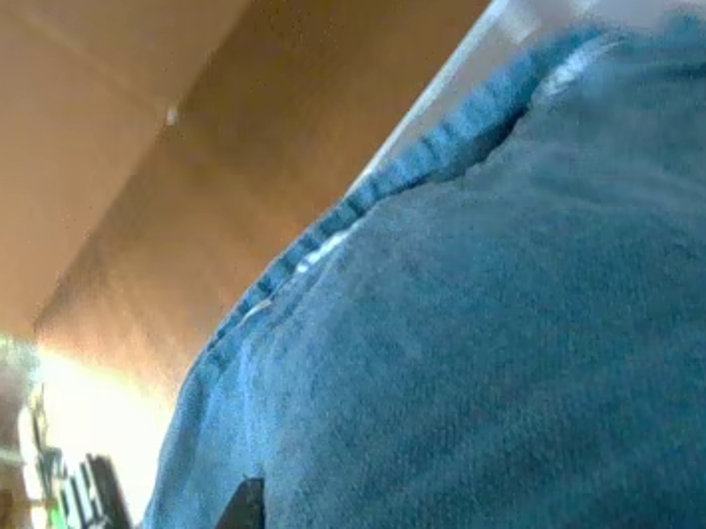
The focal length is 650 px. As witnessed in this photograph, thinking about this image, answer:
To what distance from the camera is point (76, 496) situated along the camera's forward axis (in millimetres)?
611

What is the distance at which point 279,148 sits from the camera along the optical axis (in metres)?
0.680

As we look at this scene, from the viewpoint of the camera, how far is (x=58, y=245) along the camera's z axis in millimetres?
893

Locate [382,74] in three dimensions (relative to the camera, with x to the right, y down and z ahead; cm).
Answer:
(2.6, -17.8, 61.7)

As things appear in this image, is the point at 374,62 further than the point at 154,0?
No

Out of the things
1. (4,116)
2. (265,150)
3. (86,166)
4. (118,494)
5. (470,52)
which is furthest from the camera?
(86,166)

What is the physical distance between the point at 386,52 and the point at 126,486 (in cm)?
49.0

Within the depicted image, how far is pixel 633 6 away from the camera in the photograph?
1.043ft

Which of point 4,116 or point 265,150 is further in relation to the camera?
point 4,116

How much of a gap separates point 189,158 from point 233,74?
123 mm

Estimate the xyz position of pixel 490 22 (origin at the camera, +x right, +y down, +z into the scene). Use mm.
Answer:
(70, -126, 347)

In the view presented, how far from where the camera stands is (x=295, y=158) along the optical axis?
65.2 cm

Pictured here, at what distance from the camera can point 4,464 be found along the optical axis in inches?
85.60

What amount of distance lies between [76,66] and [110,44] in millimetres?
52

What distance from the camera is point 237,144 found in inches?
29.19

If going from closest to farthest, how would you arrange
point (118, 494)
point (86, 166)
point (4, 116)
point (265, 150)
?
point (118, 494) < point (265, 150) < point (4, 116) < point (86, 166)

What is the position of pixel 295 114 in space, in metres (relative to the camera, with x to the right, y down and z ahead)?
(-0.063, -0.159, 0.686)

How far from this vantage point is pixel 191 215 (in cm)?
74.3

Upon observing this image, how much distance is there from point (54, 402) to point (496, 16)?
69.1cm

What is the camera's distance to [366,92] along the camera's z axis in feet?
2.038

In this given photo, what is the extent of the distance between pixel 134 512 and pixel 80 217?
474mm

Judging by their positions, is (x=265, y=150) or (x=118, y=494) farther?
(x=265, y=150)

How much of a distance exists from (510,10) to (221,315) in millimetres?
390
